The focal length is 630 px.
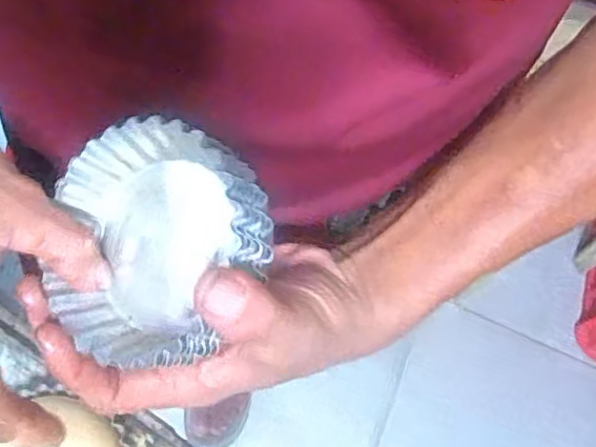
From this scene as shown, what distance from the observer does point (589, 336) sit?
51.04 inches

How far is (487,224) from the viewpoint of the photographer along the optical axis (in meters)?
0.309

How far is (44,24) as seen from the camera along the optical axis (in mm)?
251

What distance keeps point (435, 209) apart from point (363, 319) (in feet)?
0.214

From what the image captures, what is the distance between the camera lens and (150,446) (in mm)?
410

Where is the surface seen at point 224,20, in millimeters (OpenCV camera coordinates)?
(-30, -80, 242)

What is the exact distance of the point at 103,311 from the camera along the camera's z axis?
0.279 m

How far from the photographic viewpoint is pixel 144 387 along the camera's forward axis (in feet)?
0.899

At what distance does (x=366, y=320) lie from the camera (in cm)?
29.5

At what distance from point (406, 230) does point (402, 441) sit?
962 millimetres

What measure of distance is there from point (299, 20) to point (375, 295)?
132 mm

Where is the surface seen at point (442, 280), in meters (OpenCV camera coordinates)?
(0.063, 0.025, 0.311)

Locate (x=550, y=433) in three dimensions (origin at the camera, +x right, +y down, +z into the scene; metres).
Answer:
(0.444, 0.379, 1.272)

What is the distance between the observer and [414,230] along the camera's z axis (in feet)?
1.040

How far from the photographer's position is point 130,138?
27.1 centimetres

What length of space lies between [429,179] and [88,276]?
17.0 centimetres
